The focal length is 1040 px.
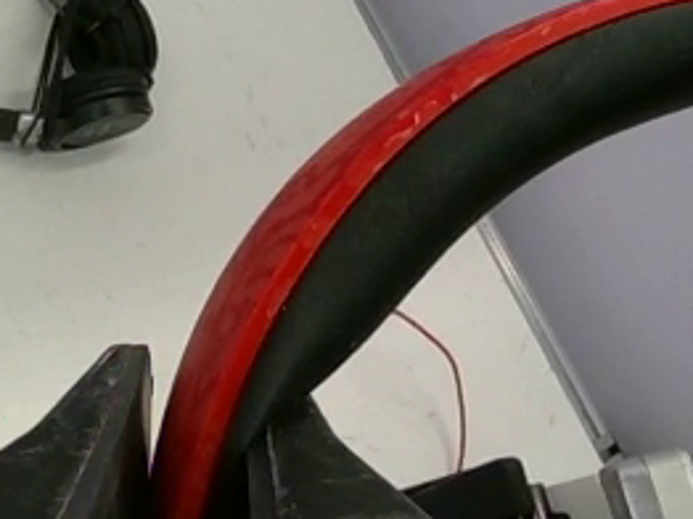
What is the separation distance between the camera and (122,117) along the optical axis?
0.641m

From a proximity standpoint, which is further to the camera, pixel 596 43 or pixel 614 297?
pixel 614 297

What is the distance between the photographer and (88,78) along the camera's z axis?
625mm

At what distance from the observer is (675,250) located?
0.858m

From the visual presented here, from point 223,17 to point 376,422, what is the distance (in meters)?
0.335

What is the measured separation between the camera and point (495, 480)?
38.5 cm

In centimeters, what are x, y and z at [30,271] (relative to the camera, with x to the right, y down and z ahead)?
(-19.2, 0.7, 61.8)

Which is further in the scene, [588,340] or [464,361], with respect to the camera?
[588,340]

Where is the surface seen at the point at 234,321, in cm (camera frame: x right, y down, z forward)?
(-1.2, 0.7, 11.2)

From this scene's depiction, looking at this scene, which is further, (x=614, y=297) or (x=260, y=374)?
(x=614, y=297)

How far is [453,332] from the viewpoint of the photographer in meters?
0.821

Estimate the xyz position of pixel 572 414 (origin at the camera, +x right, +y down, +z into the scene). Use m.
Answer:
(0.182, 0.126, 0.866)

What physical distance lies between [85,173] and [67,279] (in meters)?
0.080

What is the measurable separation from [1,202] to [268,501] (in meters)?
0.576

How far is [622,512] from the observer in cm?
35.7

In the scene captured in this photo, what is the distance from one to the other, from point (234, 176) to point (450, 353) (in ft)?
0.709

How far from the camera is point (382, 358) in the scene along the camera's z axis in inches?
30.03

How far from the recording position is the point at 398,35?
3.221ft

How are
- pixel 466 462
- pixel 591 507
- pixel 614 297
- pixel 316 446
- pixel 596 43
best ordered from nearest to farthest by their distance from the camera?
pixel 316 446 → pixel 596 43 → pixel 591 507 → pixel 466 462 → pixel 614 297

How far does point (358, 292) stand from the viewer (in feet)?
0.381

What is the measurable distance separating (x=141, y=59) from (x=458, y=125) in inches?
22.66

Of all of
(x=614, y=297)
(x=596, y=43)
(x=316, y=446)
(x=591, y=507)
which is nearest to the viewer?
(x=316, y=446)

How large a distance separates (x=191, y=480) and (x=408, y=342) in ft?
2.235
